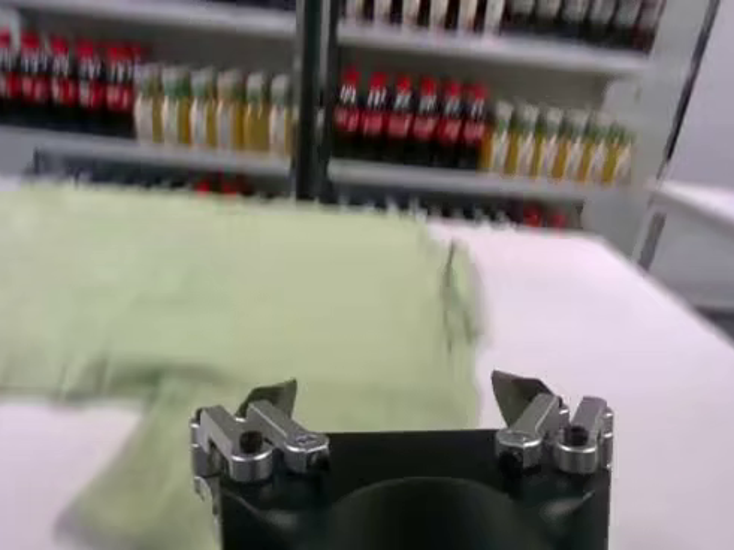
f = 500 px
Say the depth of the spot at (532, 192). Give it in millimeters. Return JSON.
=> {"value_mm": 1407}
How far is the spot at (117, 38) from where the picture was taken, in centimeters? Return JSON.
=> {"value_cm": 134.2}
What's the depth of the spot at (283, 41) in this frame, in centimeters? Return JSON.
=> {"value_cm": 134.0}
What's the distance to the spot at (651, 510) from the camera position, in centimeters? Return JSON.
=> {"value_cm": 27.2}
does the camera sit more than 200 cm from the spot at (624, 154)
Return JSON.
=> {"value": false}
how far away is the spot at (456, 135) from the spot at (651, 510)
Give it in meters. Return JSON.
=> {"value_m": 1.205}
